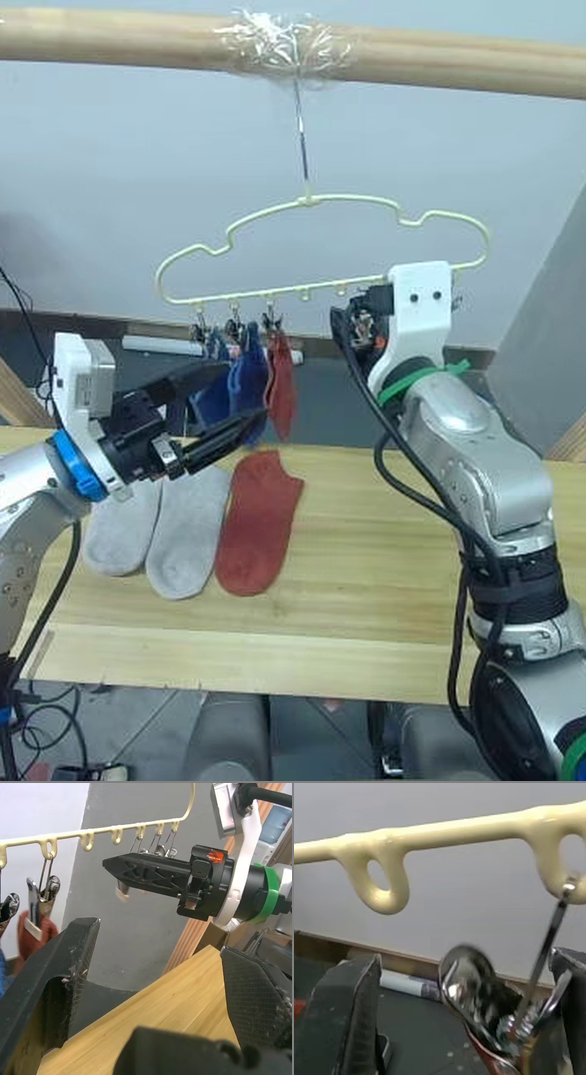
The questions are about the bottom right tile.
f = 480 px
The z-distance from the camera to the spot at (558, 964) is 4 inches.
The spot at (570, 970) lies at roughly 4 inches from the camera.
Measured from the camera, the spot at (569, 958) is 4 inches away.
By my estimate, the spot at (346, 994) is 3 inches from the camera.
